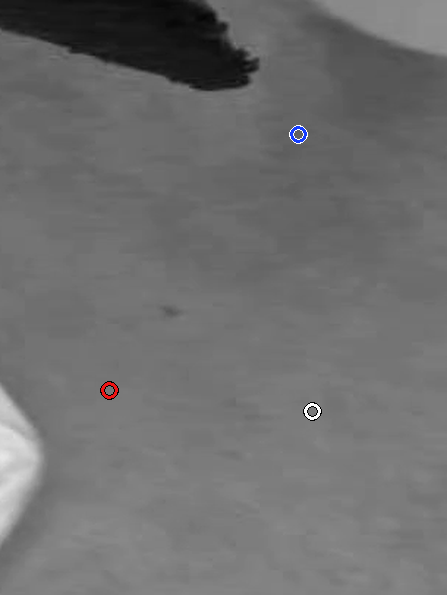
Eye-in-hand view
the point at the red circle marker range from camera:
43.1 cm
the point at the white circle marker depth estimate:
46.8 cm
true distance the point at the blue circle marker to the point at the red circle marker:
19.8 cm
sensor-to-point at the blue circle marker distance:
48.9 cm
